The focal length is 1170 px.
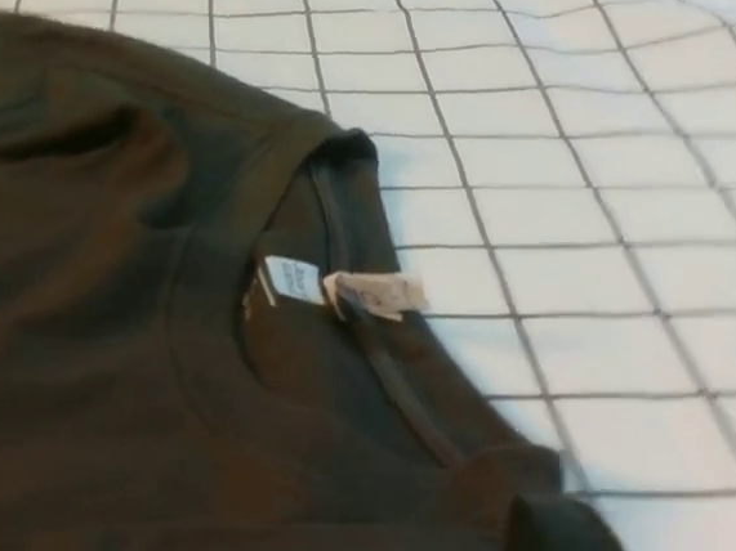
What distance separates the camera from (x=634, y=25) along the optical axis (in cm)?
58.7

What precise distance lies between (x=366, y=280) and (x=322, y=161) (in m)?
0.102

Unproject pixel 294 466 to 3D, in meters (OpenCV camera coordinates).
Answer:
(-0.020, 0.053, 0.321)

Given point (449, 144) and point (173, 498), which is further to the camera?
point (449, 144)

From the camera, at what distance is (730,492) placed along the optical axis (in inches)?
13.15

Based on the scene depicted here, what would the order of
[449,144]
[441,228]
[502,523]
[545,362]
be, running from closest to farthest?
[502,523], [545,362], [441,228], [449,144]

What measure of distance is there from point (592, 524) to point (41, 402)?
26.1 cm

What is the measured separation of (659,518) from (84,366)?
0.562 feet

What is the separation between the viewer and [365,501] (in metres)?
0.311

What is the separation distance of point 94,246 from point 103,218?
1.8 centimetres

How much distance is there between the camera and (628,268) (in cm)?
42.3

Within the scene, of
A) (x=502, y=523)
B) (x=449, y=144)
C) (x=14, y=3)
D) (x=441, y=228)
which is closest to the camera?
(x=502, y=523)

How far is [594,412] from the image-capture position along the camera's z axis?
35.8cm

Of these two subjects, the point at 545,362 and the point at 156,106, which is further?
the point at 156,106

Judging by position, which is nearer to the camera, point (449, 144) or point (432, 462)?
point (432, 462)

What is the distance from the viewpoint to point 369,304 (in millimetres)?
373

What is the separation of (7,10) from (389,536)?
383 millimetres

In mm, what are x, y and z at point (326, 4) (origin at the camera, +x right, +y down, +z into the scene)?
(-21, -137, 592)

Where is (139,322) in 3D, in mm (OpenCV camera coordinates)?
(-73, 15, 371)

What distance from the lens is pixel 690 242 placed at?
0.438 meters

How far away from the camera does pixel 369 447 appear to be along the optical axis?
12.85 inches

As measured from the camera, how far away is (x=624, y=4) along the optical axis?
607mm

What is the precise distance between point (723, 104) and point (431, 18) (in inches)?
5.69
